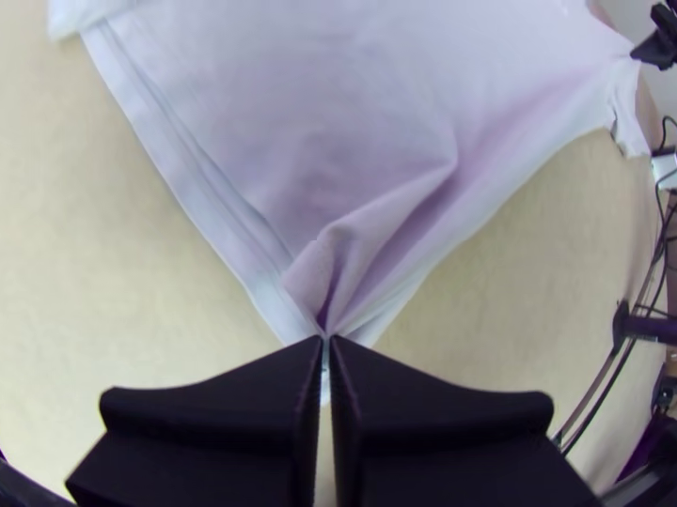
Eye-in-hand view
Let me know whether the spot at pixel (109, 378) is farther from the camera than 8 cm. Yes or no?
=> Yes
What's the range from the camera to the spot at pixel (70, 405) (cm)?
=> I'd say 11.4 cm.
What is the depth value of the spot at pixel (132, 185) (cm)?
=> It's roughly 13.2 cm from the lens.
